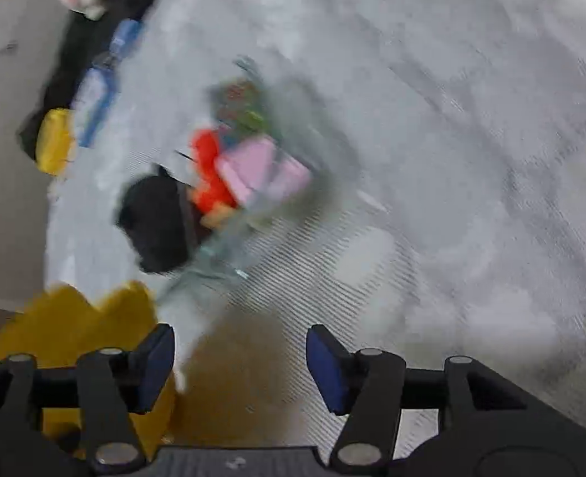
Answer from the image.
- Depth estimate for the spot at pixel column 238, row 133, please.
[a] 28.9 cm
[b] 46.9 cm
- [a] 28.9 cm
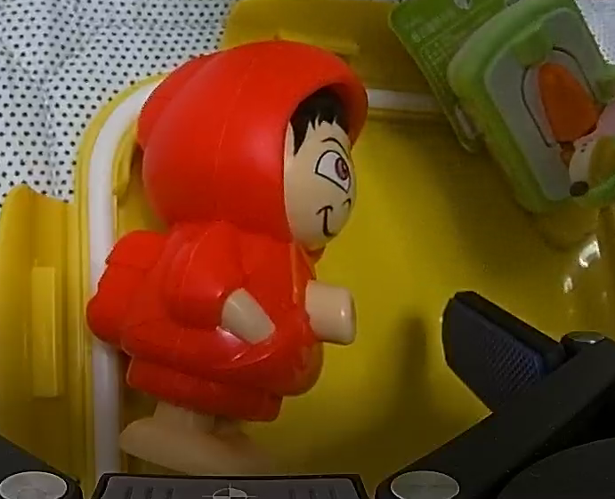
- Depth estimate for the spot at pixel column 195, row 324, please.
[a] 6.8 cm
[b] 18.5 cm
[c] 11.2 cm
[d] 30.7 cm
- [c] 11.2 cm
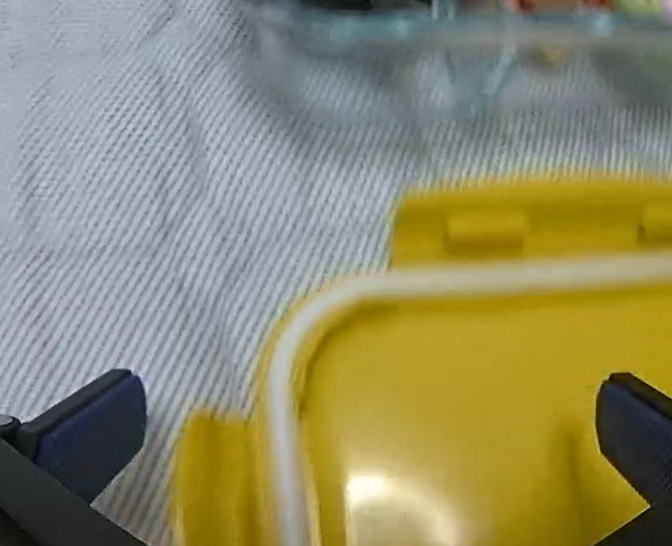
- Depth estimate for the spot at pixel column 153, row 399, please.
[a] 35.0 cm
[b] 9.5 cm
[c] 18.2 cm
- [c] 18.2 cm
